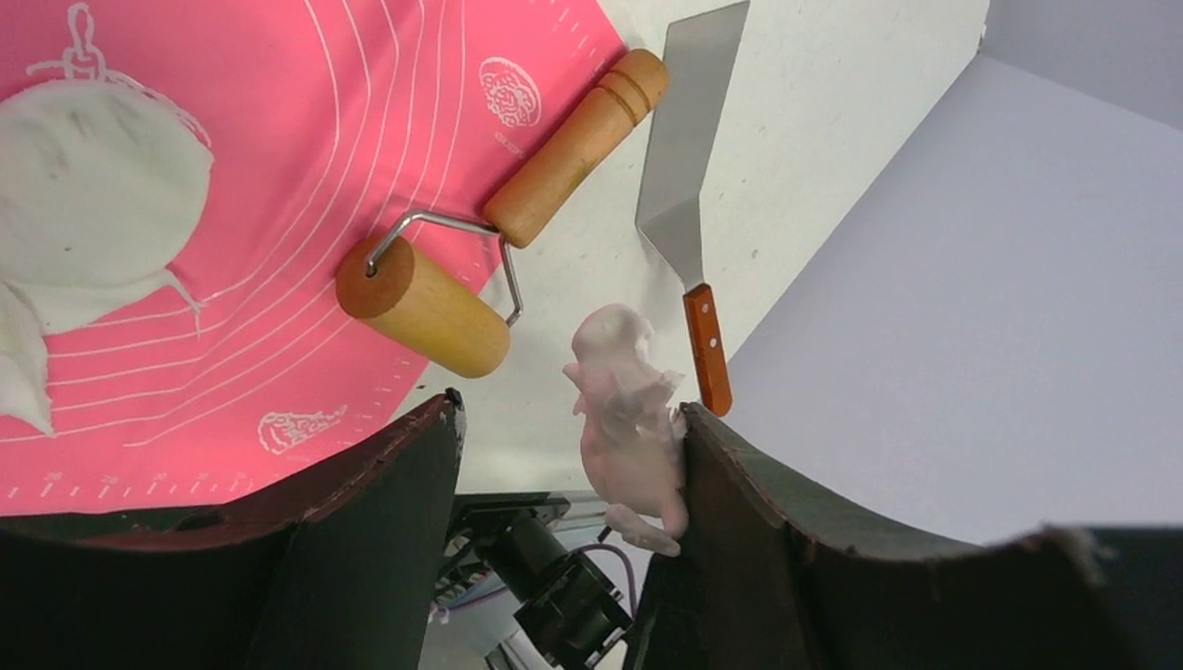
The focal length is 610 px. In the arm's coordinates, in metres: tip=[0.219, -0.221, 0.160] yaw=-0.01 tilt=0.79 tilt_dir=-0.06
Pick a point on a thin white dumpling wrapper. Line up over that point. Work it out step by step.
Thin white dumpling wrapper: at (105, 161)
Going straight down, the gripper lands at: (567, 410)
Error right in the image ≈ -0.048 m
Error up in the image ≈ 0.022 m
Image right, in the arm's axes = (cos(yaw), sin(yaw)) = (cos(-0.01), sin(-0.01)) = (1.000, -0.010)
Image up, in the arm's axes = (-sin(yaw), cos(yaw)) = (0.010, 1.000)
Move = error right × image right + error up × image up = -0.048 × (1.000, -0.010) + 0.022 × (0.010, 1.000) = (-0.048, 0.022) m
Target = tip + move = (0.219, -0.221) + (-0.048, 0.022) = (0.171, -0.199) m
Length of the move = √((-0.048)² + 0.022²) = 0.053 m
Already lined up (within 0.02 m)? 0.053 ≥ 0.02, so no
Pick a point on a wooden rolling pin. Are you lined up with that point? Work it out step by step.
Wooden rolling pin: at (618, 103)
Going straight down, the gripper lands at: (567, 410)
Error right in the image ≈ 0.150 m
Error up in the image ≈ -0.035 m (as if seen from straight overhead; perspective puts the point's pixel above the landing spot)
Image right, in the arm's axes = (cos(yaw), sin(yaw)) = (cos(-0.01), sin(-0.01)) = (1.000, -0.010)
Image up, in the arm's axes = (-sin(yaw), cos(yaw)) = (0.010, 1.000)
Move = error right × image right + error up × image up = 0.150 × (1.000, -0.010) + (-0.035) × (0.010, 1.000) = (0.150, -0.037) m
Target = tip + move = (0.219, -0.221) + (0.150, -0.037) = (0.369, -0.258) m
Length of the move = √(0.150² + (-0.037)²) = 0.154 m
Lined up (within 0.02 m)? 0.154 ≥ 0.02, so no
